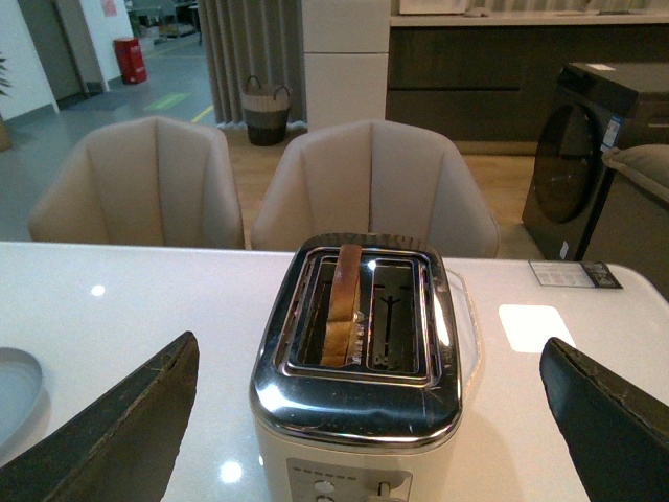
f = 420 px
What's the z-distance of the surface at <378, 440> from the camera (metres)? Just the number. 0.257
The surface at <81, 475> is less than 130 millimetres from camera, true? yes
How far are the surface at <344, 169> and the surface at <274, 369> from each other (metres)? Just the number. 0.651
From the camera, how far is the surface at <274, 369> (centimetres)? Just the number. 29.9
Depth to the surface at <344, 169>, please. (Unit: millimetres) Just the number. 890
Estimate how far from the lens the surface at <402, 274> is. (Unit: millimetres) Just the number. 419
